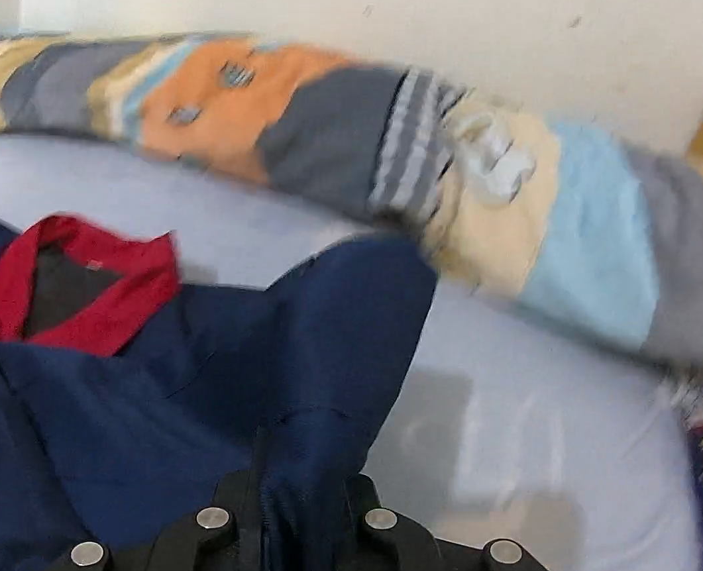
Input: in the picture how much farther away the point at [300, 133] is than the point at [73, 420]
Report lengths in metres. Leave out the unit.
Output: 0.209
Input: in the picture how much farther away the point at [495, 351] is than the point at [40, 439]
Report lengths in metres. Leave out the unit.
Output: 0.174
Input: in the picture how much farther away the point at [611, 425] is than the point at [549, 461]
Report lengths in metres. Leave out the unit.
Output: 0.040
Input: How far from the camera would you say the point at [460, 402] is, in metres? Leave out the unit.
Output: 0.279
